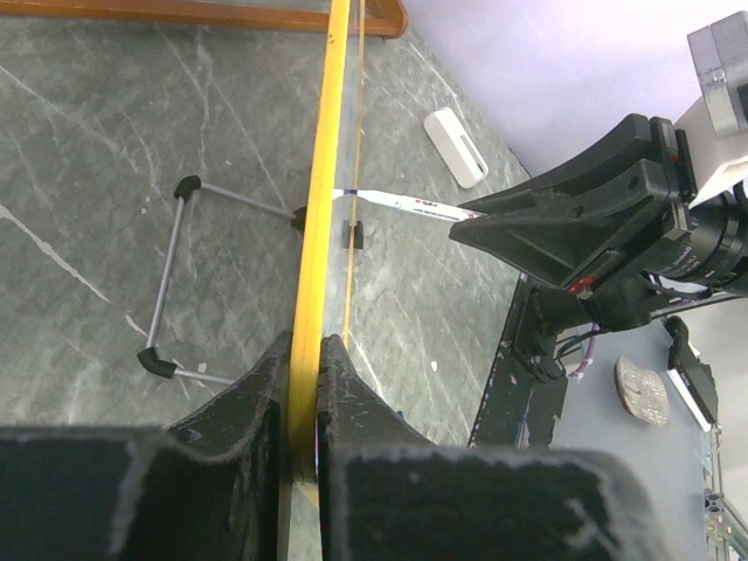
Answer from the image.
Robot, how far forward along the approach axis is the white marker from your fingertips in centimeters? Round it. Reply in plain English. 16 cm ahead.
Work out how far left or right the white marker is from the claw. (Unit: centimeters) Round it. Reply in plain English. Just about 8 cm to the right.
